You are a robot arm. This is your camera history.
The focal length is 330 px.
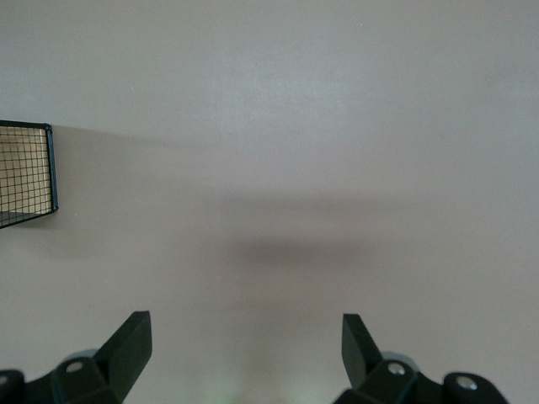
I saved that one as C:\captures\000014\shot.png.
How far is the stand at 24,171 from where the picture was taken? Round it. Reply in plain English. 53 centimeters, roughly.
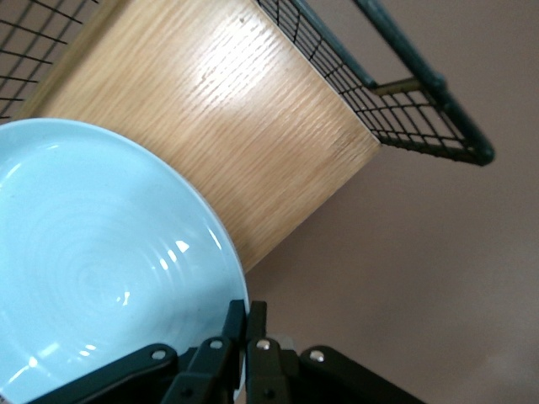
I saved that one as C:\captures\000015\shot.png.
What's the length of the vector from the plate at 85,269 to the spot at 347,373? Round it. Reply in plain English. My estimate is 15 centimeters.
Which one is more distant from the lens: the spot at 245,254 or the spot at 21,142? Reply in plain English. The spot at 245,254, by depth.
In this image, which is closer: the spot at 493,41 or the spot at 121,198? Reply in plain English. Should be the spot at 121,198.
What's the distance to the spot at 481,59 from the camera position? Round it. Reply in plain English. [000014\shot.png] Close to 52 centimeters.
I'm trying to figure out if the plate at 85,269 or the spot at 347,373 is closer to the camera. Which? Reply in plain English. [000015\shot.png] The spot at 347,373 is nearer.
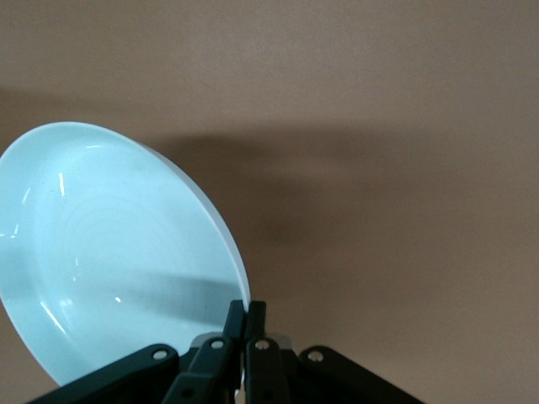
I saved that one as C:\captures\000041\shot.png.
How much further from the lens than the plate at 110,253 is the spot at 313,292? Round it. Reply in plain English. Looks like 19 centimeters.
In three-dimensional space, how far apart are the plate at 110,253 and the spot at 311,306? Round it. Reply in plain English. My estimate is 26 centimeters.
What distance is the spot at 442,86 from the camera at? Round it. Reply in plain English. It's roughly 30 centimeters from the lens.
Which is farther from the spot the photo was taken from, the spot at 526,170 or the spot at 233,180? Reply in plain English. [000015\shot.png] The spot at 526,170, it's more distant.
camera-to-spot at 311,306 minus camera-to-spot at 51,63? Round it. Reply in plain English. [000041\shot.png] Roughly 8 centimeters.
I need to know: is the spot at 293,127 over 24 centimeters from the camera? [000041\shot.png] Yes.
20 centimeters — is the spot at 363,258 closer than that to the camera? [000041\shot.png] No.
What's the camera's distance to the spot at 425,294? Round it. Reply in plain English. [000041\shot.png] Somewhere near 37 centimeters.
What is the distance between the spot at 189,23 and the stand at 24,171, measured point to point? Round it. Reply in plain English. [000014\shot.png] About 36 centimeters apart.
